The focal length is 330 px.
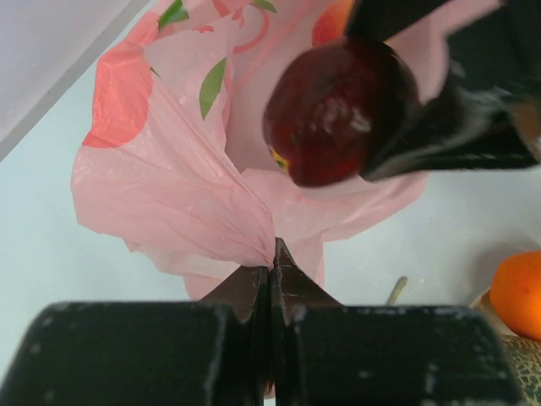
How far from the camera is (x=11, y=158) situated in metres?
0.431

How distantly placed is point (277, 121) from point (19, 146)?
1.386 feet

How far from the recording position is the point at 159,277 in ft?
1.237

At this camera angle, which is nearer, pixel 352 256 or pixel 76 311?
pixel 76 311

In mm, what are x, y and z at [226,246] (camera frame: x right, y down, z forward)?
(-19, 16, 132)

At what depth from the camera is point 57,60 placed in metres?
0.415

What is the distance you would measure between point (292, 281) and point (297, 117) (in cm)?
9.8

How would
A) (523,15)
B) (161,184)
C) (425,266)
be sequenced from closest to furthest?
1. (523,15)
2. (161,184)
3. (425,266)

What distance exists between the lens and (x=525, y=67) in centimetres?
6.8

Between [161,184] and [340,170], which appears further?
[340,170]

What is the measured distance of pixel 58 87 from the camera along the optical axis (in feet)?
1.399

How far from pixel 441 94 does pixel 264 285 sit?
9.0 centimetres

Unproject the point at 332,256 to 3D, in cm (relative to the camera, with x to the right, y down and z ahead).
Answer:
(6.1, 5.2, 34.1)

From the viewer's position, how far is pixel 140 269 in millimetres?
382

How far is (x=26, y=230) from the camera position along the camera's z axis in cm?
42.0

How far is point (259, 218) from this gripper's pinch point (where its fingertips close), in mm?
22

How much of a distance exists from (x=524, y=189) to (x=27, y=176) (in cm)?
56.9

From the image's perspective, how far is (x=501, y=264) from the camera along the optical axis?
0.914ft

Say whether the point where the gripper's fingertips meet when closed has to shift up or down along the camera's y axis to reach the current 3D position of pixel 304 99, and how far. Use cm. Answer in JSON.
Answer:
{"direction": "up", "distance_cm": 7.1}

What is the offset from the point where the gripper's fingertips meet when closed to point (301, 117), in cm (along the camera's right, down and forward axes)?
(1.6, -6.2, 1.7)

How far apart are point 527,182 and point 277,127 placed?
0.273 metres

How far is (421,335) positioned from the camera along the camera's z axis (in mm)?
33

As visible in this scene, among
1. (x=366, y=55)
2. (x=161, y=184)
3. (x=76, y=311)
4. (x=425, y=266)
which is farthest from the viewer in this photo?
(x=425, y=266)

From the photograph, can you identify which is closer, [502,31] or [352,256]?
[502,31]

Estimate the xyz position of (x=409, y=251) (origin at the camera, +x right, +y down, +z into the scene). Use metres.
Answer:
(0.135, 0.046, 0.326)

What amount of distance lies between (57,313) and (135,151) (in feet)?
0.425

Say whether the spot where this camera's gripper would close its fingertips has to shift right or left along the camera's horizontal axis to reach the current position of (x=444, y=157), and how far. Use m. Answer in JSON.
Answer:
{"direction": "right", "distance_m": 0.080}
